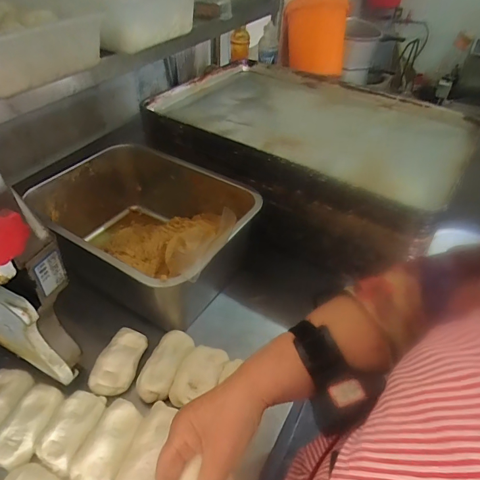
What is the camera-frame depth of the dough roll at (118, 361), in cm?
52.9
